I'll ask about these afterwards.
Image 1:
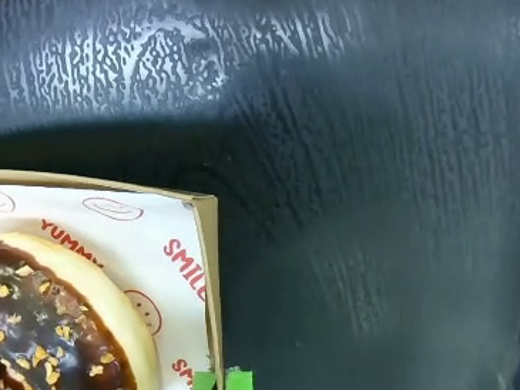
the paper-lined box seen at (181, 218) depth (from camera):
13 centimeters
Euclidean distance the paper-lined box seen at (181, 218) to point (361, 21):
9 centimeters
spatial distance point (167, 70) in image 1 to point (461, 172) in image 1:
11 centimeters
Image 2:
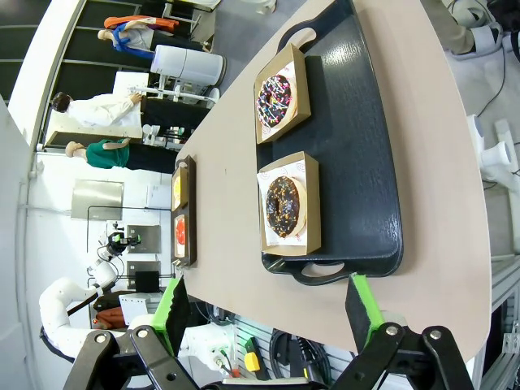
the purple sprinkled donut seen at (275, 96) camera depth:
47 centimeters
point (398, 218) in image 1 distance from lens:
19 centimeters
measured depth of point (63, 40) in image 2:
360 centimeters
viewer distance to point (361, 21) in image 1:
16 centimeters
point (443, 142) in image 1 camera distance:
18 centimeters
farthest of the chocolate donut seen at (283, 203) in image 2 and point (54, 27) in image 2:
Point (54, 27) in image 2
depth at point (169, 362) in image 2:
8 centimeters
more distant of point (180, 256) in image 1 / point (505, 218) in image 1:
Point (505, 218) in image 1
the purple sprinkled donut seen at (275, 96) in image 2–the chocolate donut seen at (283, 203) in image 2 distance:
18 centimeters
